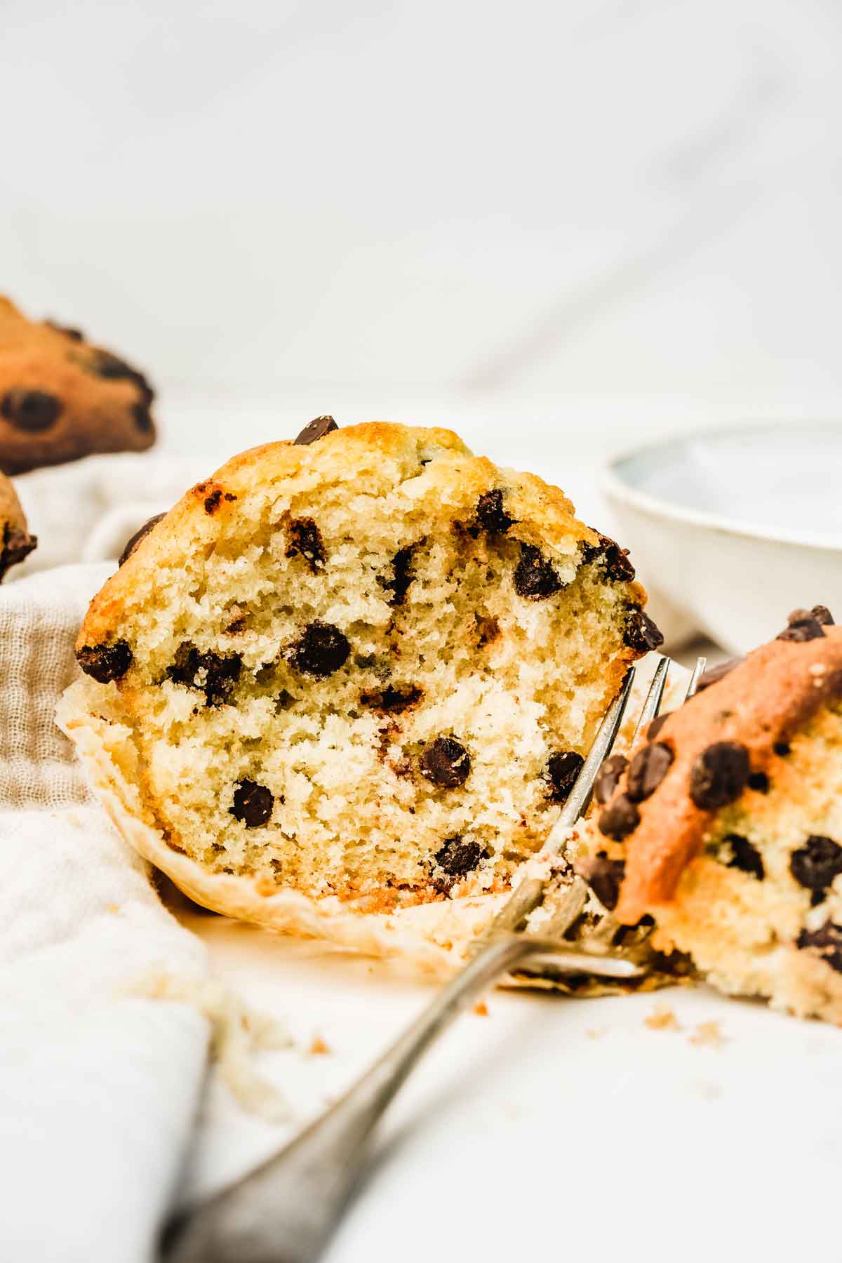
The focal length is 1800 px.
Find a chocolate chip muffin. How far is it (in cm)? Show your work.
Location: (352, 680)
Endpoints: (100, 791), (625, 553)
Size in the image = sqrt((625 - 100)**2 + (791 - 553)**2) = 576 px
Real size ~ 7.3 cm
Distance from the camera = focal length * real size / size in the image = 1800 * 7.3 / 576 = 22.8 cm
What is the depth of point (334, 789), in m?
0.228
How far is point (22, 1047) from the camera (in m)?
0.180
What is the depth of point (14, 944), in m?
0.202
